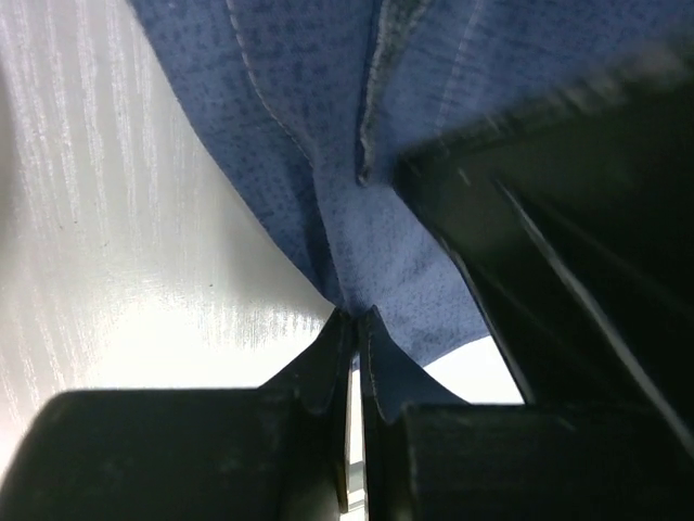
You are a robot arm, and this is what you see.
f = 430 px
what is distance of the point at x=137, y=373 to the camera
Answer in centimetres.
Its depth is about 12.6 cm.
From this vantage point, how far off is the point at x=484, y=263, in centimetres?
8.2 cm or so.
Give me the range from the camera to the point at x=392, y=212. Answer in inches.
It's 4.9 in away.
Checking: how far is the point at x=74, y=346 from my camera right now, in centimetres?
Roughly 11.2 cm.
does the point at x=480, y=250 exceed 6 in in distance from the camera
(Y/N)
N
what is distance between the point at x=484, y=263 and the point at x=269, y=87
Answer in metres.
It's about 0.059 m.
